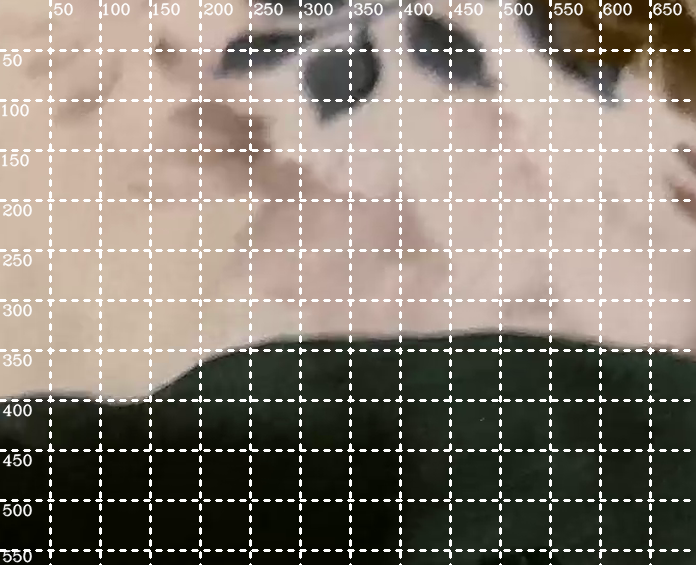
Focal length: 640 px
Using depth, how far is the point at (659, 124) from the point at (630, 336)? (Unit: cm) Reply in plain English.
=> The 3D distance between the point at (659, 124) and the point at (630, 336) comes to 6.5cm.
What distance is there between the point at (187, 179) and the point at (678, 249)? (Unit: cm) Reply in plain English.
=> The point at (187, 179) and the point at (678, 249) are 12.9cm apart.
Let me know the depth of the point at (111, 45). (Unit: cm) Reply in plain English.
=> Seen from the camera, the point at (111, 45) lies at a depth of 16.4cm.
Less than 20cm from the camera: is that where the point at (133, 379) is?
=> yes
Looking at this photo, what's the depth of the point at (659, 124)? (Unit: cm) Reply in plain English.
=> The photo places the point at (659, 124) at a depth of 16.5cm.
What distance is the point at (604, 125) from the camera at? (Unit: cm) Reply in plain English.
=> The point at (604, 125) has a depth from the camera of 16.2cm.
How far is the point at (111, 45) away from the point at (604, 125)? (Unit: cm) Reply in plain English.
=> Measured point to point, the point at (111, 45) and the point at (604, 125) are 13.8cm apart.
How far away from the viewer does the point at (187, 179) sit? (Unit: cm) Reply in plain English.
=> The z-distance from the camera to the point at (187, 179) is 15.2cm.
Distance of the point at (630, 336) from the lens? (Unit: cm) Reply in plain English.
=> From the viewpoint of this photo, the point at (630, 336) is 14.6cm away.
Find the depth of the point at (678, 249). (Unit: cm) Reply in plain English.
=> The range from the camera to the point at (678, 249) is 15.4cm.
